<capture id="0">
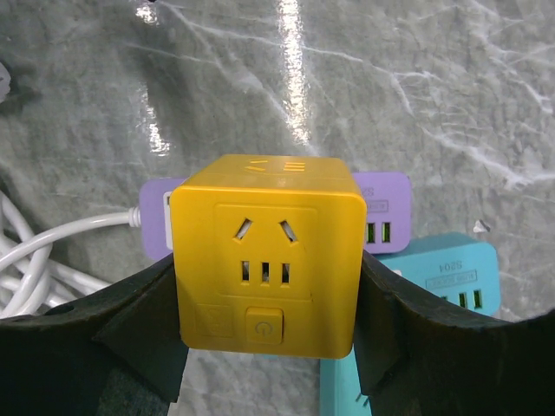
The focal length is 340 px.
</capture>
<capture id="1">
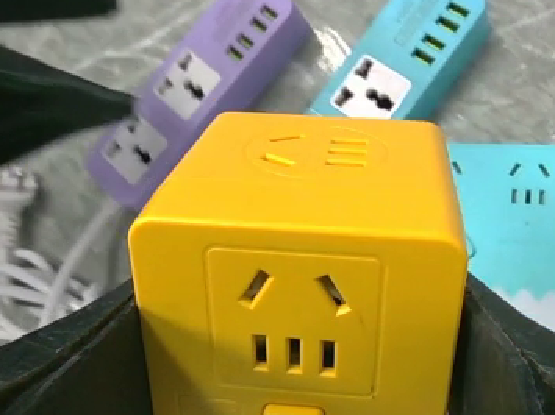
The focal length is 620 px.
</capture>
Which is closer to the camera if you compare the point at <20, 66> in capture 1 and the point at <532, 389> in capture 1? the point at <532, 389> in capture 1
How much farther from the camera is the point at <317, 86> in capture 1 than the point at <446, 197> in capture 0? 14.0 centimetres
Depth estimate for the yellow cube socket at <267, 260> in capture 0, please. 10.3 centimetres
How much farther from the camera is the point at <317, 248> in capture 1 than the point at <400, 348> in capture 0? 2.9 centimetres
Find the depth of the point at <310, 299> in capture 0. 10.7 centimetres
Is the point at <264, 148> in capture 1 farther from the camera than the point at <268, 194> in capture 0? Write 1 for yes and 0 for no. 1
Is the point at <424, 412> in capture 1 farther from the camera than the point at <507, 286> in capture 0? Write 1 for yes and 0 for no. 0
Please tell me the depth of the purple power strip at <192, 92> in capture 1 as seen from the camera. 36.9 centimetres
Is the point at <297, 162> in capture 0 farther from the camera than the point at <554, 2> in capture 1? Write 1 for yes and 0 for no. 0
